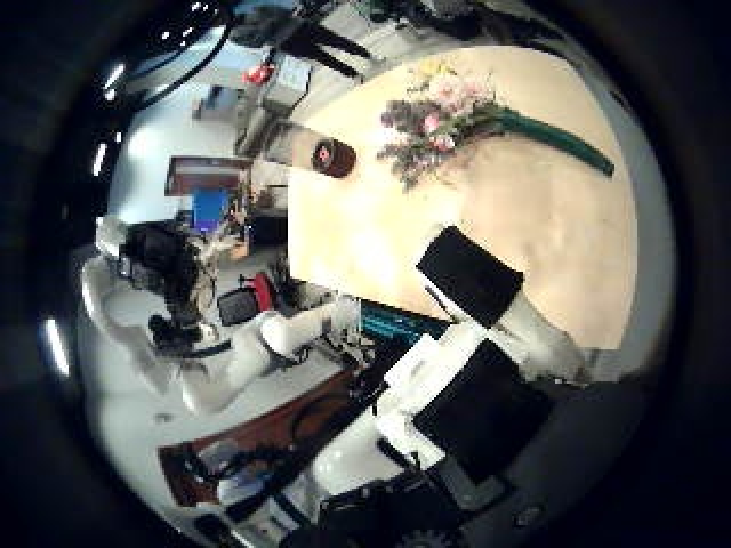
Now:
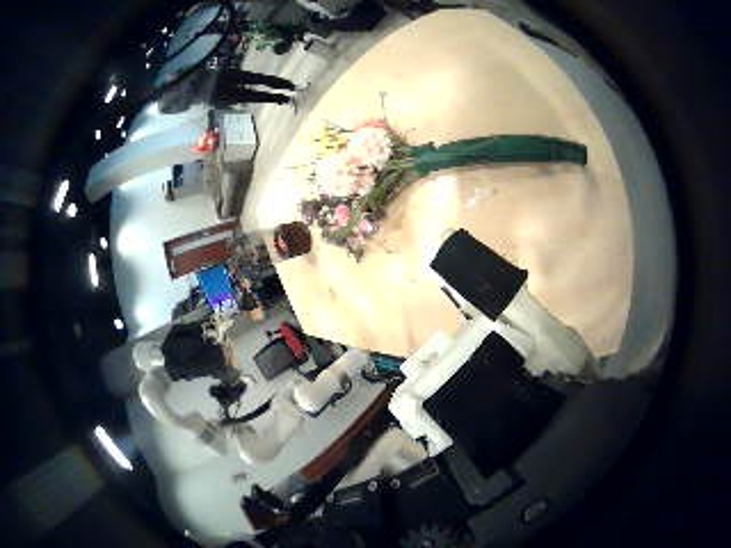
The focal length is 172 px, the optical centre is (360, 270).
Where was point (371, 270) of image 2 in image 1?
[416, 204]
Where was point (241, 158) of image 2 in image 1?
[281, 101]
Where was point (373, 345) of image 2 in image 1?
[378, 294]
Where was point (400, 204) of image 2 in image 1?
[471, 149]
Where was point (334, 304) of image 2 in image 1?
[349, 240]
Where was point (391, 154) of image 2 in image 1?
[488, 103]
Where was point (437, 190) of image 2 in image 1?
[507, 148]
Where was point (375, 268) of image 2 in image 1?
[422, 202]
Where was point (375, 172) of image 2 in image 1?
[471, 108]
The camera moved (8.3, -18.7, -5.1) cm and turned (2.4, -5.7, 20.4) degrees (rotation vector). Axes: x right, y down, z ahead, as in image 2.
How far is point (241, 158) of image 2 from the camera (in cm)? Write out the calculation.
In image 1: (281, 101)
Lens distortion: too large to triangulate
Depth by eye ≈ 205.0 cm
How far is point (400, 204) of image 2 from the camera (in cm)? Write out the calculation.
In image 1: (471, 149)
Lens distortion: too large to triangulate
Depth by eye ≈ 32.0 cm
